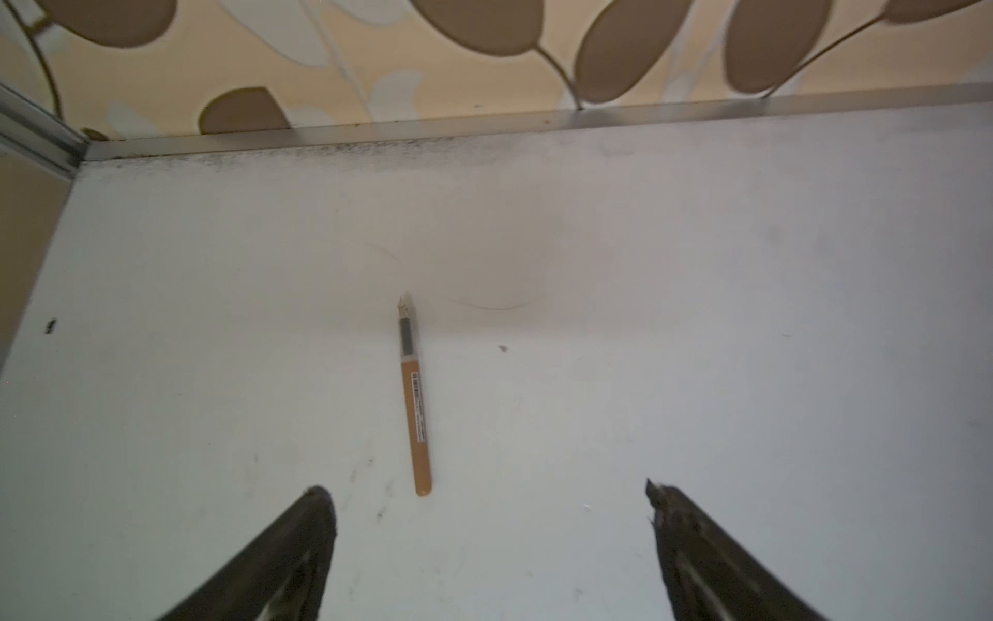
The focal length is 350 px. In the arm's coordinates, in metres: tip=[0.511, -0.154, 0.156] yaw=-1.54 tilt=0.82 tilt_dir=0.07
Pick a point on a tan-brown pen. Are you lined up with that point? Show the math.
Tan-brown pen: at (408, 356)
Where the gripper would land if lowered straight down: (501, 472)
Offset right in the picture ≈ -0.065 m
Offset up in the picture ≈ 0.071 m
Picture right, in the arm's axes = (cos(yaw), sin(yaw)) = (cos(-1.54), sin(-1.54)) = (0.031, -1.000)
Picture up, in the arm's axes = (-sin(yaw), cos(yaw)) = (1.000, 0.031)
Move = offset right × picture right + offset up × picture up = -0.065 × (0.031, -1.000) + 0.071 × (1.000, 0.031) = (0.069, 0.067) m
Target = tip + move = (0.511, -0.154) + (0.069, 0.067) = (0.580, -0.087) m
Distance to move = √(0.069² + 0.067²) = 0.096 m
Lined up (within 0.02 m)? 0.096 ≥ 0.02, so no
